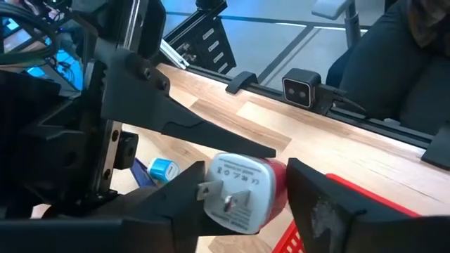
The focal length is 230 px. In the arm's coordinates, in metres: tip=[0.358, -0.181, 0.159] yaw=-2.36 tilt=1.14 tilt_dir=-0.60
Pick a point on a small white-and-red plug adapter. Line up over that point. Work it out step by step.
Small white-and-red plug adapter: at (239, 191)
Where the gripper would land: (247, 168)
Offset right in the picture ≈ -0.001 m
Offset up in the picture ≈ -0.018 m
Picture right, in the arm's axes = (cos(yaw), sin(yaw)) = (cos(-2.36), sin(-2.36)) = (-0.710, -0.704)
Picture up, in the arm's axes = (-sin(yaw), cos(yaw)) = (0.704, -0.710)
Move = offset right × picture right + offset up × picture up = -0.001 × (-0.710, -0.704) + (-0.018) × (0.704, -0.710) = (-0.012, 0.013) m
Goal = tip + move = (0.358, -0.181) + (-0.012, 0.013) = (0.346, -0.168) m
Distance to move = √((-0.012)² + 0.013²) = 0.018 m
Lined up to begin with (within 0.02 m)? 0.018 < 0.02, so yes
